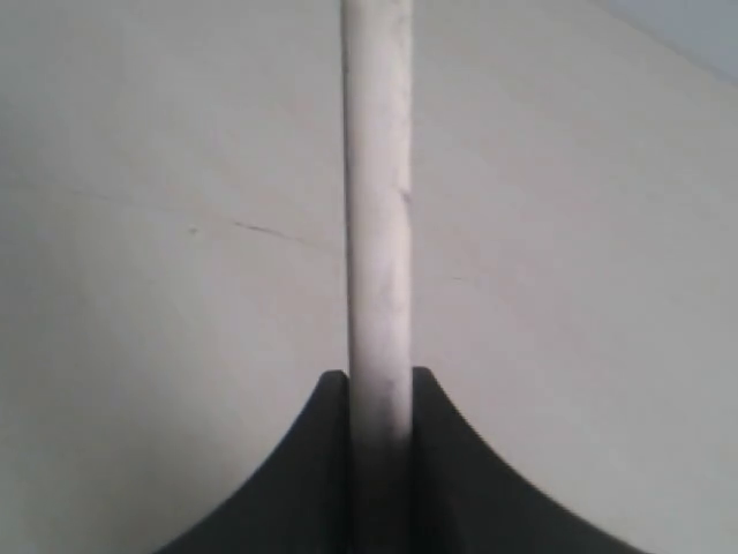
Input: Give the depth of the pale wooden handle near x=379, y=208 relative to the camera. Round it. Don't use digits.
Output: Three inches.
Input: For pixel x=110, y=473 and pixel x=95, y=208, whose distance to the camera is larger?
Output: Pixel x=95, y=208.
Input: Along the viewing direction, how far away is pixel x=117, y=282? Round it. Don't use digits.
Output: Eleven inches.
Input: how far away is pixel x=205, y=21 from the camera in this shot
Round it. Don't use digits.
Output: Sixteen inches.
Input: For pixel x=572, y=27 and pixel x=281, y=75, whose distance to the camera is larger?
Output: Pixel x=572, y=27.
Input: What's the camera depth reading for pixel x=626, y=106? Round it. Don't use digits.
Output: Sixteen inches.
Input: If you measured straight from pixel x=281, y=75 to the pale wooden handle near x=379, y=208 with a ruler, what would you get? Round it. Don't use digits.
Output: Twelve inches.
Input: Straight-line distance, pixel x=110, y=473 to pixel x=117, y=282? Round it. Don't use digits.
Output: Three inches.
